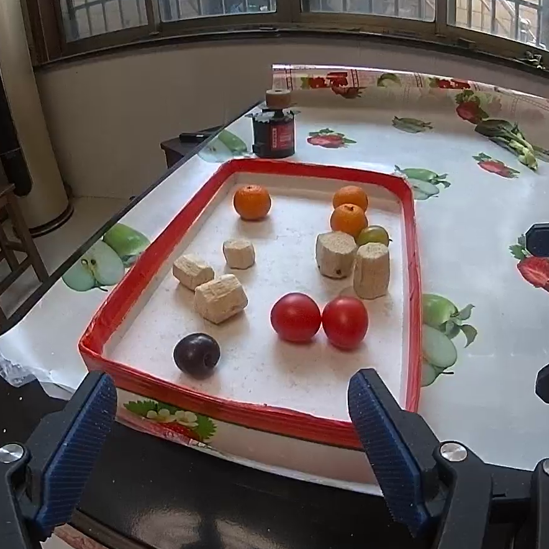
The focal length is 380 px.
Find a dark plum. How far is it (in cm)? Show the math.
Pixel: (197, 354)
Edge pixels: (176, 344), (217, 364)
Size in pixels = sqrt((217 - 176)**2 + (364 - 344)**2) = 46 px
True size ~ 2.8 cm
Depth = focal length * true size / size in pixels = 380 * 2.8 / 46 = 23.1 cm
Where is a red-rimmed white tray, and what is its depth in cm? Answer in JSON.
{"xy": [415, 263], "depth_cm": 26.9}
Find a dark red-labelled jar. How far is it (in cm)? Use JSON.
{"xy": [274, 130], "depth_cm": 48.1}
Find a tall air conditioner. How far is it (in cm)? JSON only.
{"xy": [2, 71], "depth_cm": 138.5}
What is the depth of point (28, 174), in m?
1.734
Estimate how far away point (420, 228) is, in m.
0.350
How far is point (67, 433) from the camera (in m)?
0.081
